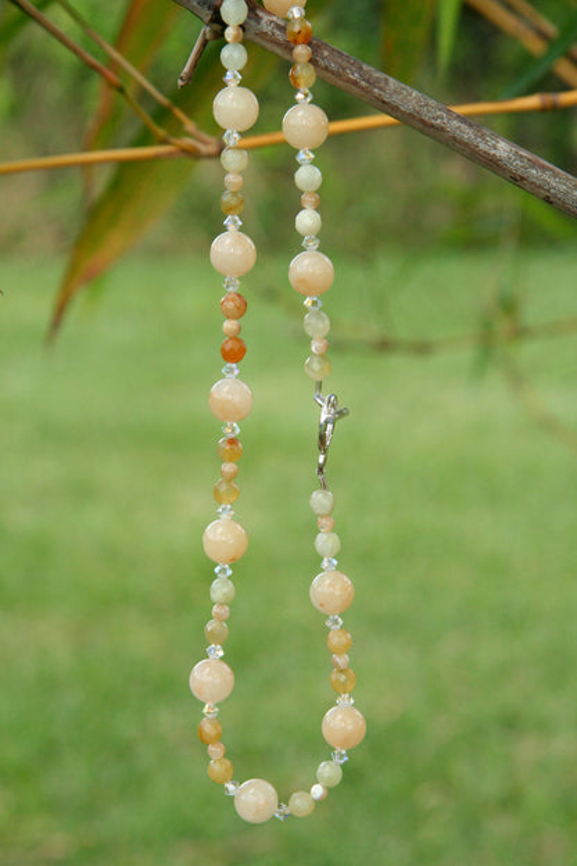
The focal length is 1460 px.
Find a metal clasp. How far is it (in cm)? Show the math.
Pixel: (326, 426)
Edges: (319, 382), (322, 486)
Size in the image = √((322 − 319)² + (486 − 382)²) = 104 px
Physical size ≈ 2.4 cm
Depth = focal length × physical size / size in the image = 1460 × 2.4 / 104 = 33.7 cm
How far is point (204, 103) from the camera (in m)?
0.415
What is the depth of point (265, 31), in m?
0.301
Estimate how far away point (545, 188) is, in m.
0.286
